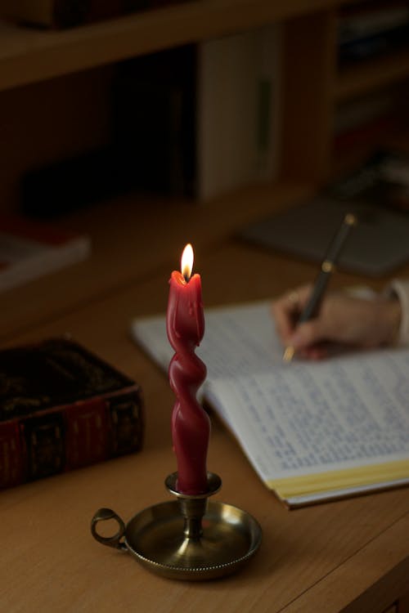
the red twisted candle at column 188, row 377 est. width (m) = 0.02
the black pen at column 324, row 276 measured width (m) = 0.01
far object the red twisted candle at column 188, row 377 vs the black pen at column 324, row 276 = black pen
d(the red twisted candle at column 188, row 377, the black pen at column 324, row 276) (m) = 0.37
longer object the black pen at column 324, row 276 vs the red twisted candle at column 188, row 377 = red twisted candle
